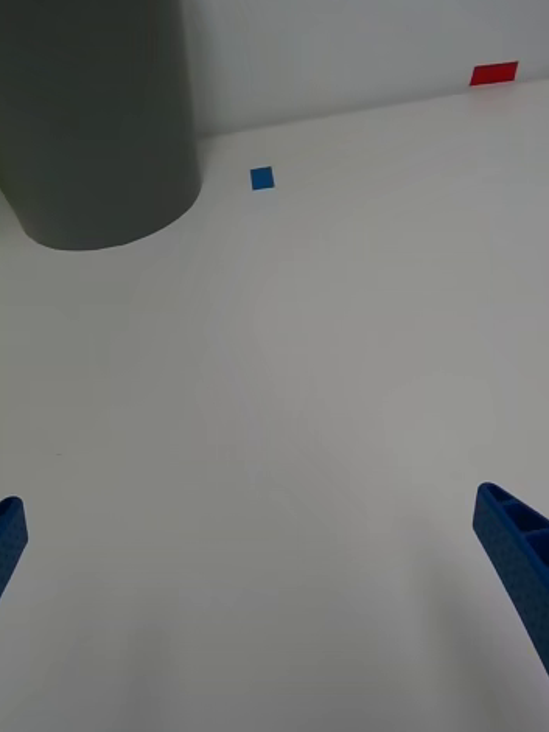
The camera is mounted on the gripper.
> Find the gray bin. Give the pixel, then the depth in millimetres. If it isn't there, say "missing".
(59, 52), 375 mm
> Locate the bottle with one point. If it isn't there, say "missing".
missing
> What's the camera depth reading for the point at (254, 10)?
~521 mm
> Which of the point at (445, 434) or the point at (129, 165) is the shorter distance from the camera?
The point at (445, 434)
